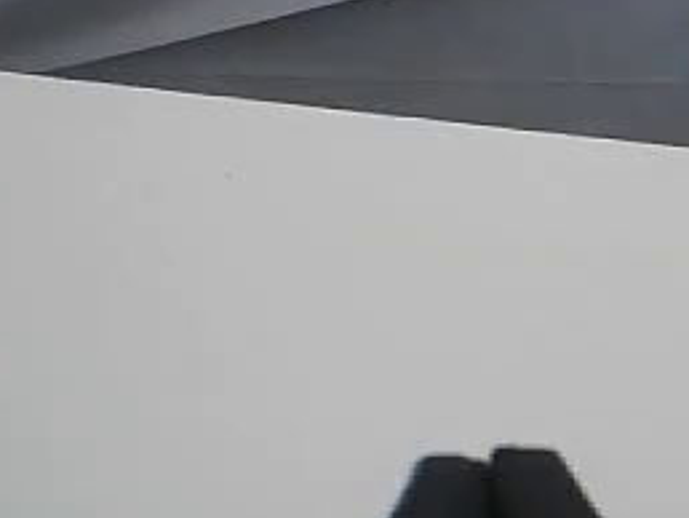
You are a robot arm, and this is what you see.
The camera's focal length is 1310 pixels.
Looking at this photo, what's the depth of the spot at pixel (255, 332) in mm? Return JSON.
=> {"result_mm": 477}
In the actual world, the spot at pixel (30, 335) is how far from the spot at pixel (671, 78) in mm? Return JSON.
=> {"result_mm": 689}
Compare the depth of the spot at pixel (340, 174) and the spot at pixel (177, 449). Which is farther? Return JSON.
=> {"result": "spot at pixel (340, 174)"}
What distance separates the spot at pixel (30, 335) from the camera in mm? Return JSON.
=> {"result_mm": 471}
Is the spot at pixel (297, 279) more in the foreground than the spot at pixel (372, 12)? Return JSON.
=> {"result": true}
